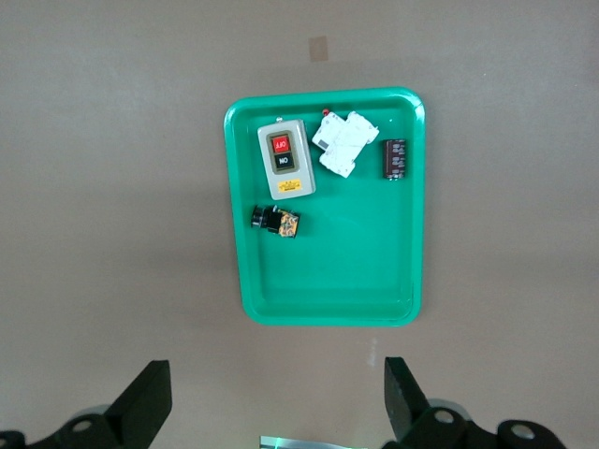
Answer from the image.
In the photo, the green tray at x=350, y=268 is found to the right of the gripper.
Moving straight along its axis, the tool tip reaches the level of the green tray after 0.378 m.
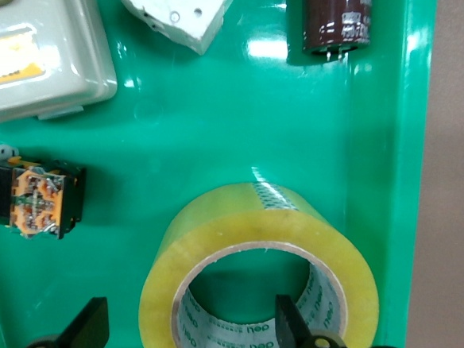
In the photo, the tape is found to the right of the gripper.
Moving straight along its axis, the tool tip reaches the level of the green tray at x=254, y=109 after 0.007 m.
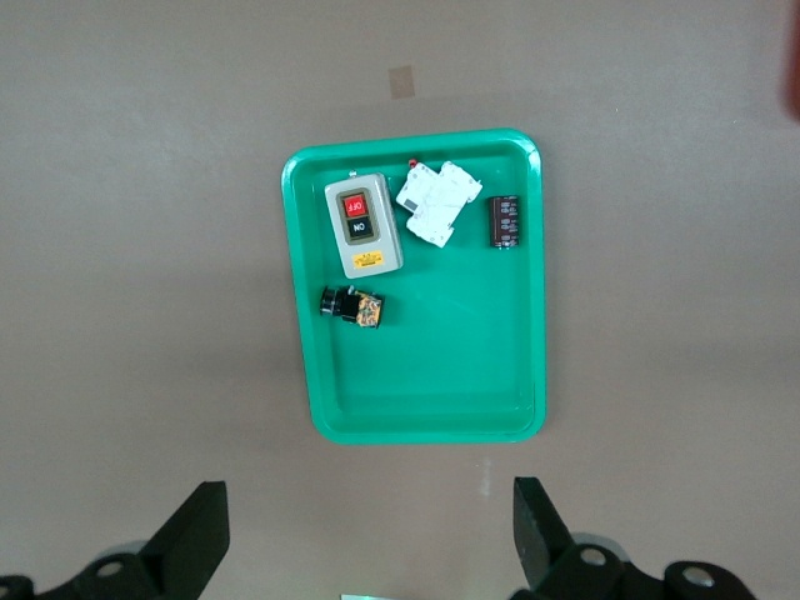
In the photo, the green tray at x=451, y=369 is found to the right of the gripper.
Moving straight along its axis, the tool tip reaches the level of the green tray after 0.385 m.
